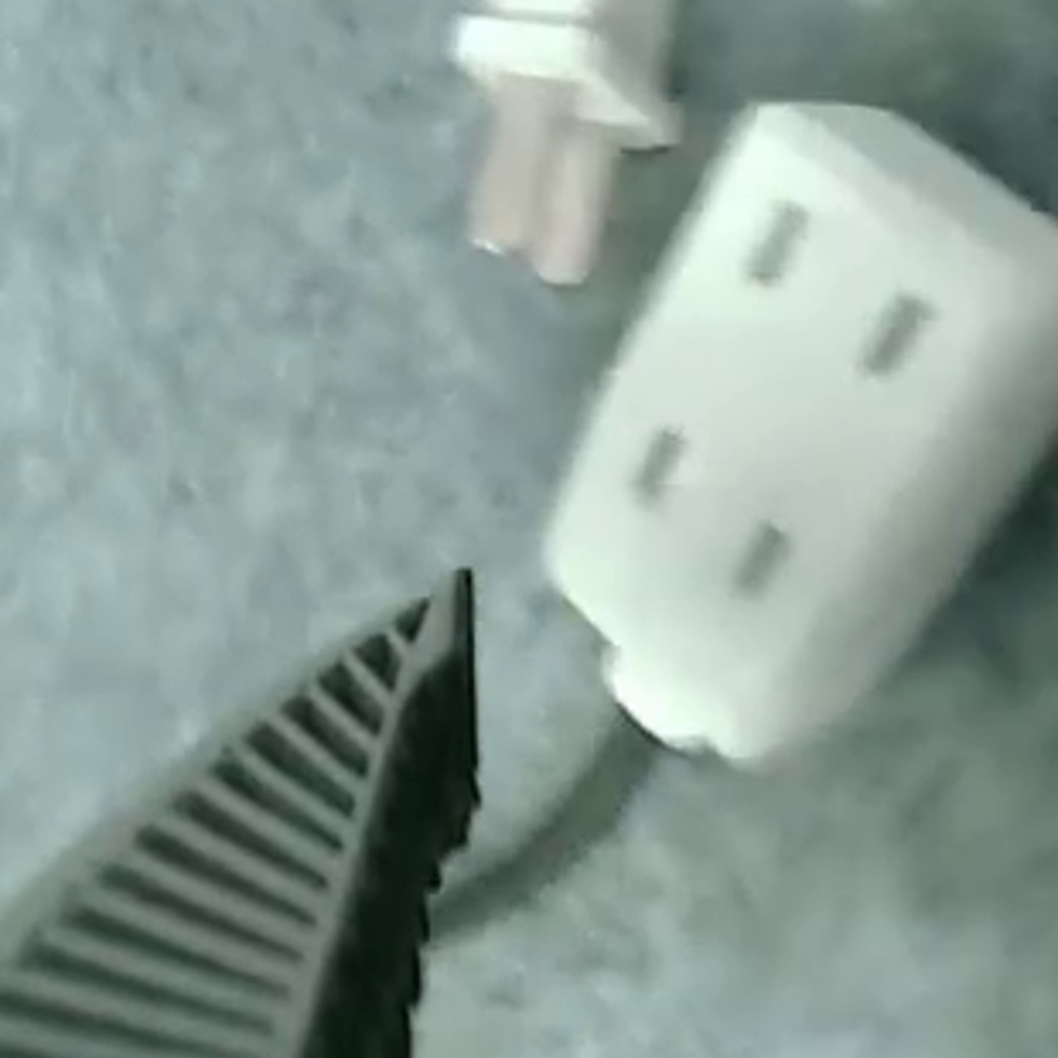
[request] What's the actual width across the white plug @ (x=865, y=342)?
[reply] 34mm.
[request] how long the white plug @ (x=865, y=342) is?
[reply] 54mm.
